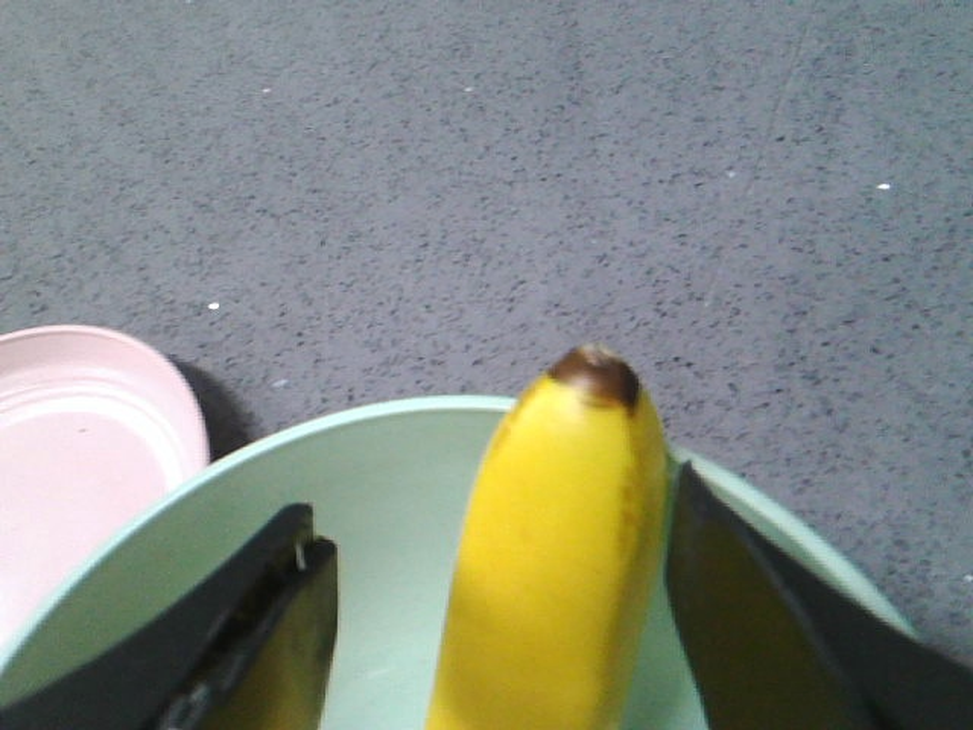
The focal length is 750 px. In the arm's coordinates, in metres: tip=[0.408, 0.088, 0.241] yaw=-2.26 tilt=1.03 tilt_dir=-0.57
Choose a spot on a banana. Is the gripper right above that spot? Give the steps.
Banana: pixel (558, 558)
Going straight down, the gripper lands at: (521, 595)
Error right in the picture ≈ 0.007 m
Error up in the picture ≈ 0.004 m
Picture right, in the arm's axes = (cos(yaw), sin(yaw)) = (cos(-2.26), sin(-2.26)) = (-0.636, -0.772)
Picture up, in the arm's axes = (-sin(yaw), cos(yaw)) = (0.772, -0.636)
Move = error right × picture right + error up × picture up = 0.007 × (-0.636, -0.772) + 0.004 × (0.772, -0.636) = (-0.001, -0.008) m
Goal = tip + move = (0.408, 0.088) + (-0.001, -0.008) = (0.407, 0.080) m
Distance to move = √((-0.001)² + (-0.008)²) = 0.008 m
Lined up (within 0.02 m)? 0.008 < 0.02, so yes
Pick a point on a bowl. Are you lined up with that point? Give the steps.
Bowl: pixel (386, 470)
Going straight down, the gripper lands at: (521, 595)
Error right in the picture ≈ -0.037 m
Error up in the picture ≈ 0.043 m
Picture right, in the arm's axes = (cos(yaw), sin(yaw)) = (cos(-2.26), sin(-2.26)) = (-0.636, -0.772)
Picture up, in the arm's axes = (-sin(yaw), cos(yaw)) = (0.772, -0.636)
Move = error right × picture right + error up × picture up = -0.037 × (-0.636, -0.772) + 0.043 × (0.772, -0.636) = (0.057, 0.001) m
Goal = tip + move = (0.408, 0.088) + (0.057, 0.001) = (0.465, 0.089) m
Distance to move = √(0.057² + 0.001²) = 0.057 m
Lined up (within 0.02 m)? 0.057 ≥ 0.02, so no
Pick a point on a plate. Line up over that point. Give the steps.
Plate: pixel (102, 432)
Going straight down, the gripper lands at: (521, 595)
Error right in the picture ≈ -0.188 m
Error up in the picture ≈ 0.118 m
Picture right, in the arm's axes = (cos(yaw), sin(yaw)) = (cos(-2.26), sin(-2.26)) = (-0.636, -0.772)
Picture up, in the arm's axes = (-sin(yaw), cos(yaw)) = (0.772, -0.636)
Move = error right × picture right + error up × picture up = -0.188 × (-0.636, -0.772) + 0.118 × (0.772, -0.636) = (0.211, 0.070) m
Goal = tip + move = (0.408, 0.088) + (0.211, 0.070) = (0.619, 0.158) m
Distance to move = √(0.211² + 0.070²) = 0.222 m
Already lined up (within 0.02 m)? 0.222 ≥ 0.02, so no
